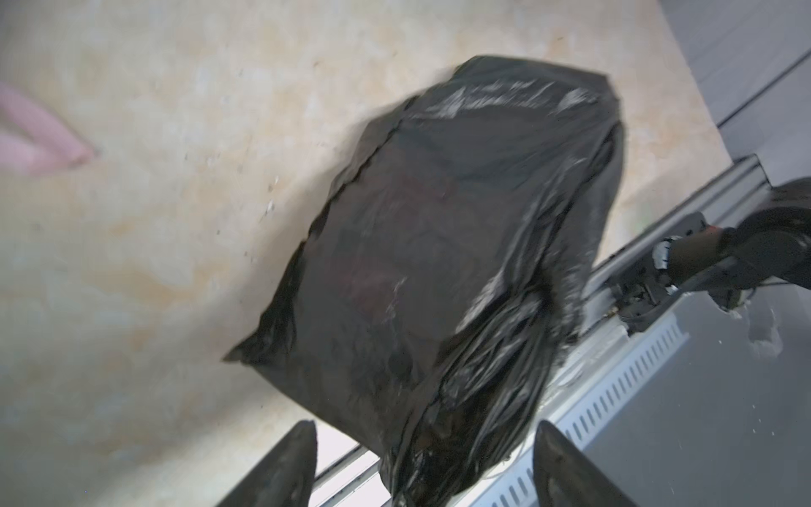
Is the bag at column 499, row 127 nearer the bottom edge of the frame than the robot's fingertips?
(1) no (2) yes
(1) no
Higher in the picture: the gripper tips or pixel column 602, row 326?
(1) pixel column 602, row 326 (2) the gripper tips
(1) pixel column 602, row 326
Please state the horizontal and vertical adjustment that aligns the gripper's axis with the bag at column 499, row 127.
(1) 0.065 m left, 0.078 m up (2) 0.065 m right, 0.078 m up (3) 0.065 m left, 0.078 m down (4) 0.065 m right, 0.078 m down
(2) 0.065 m right, 0.078 m up
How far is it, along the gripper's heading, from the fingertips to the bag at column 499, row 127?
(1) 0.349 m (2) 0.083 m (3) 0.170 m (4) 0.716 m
(3) 0.170 m
